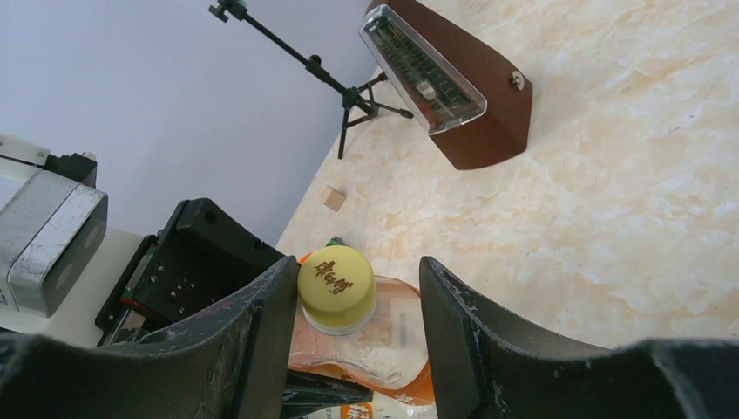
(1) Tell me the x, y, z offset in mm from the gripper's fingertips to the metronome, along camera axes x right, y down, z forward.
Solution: (94, -140, 212)
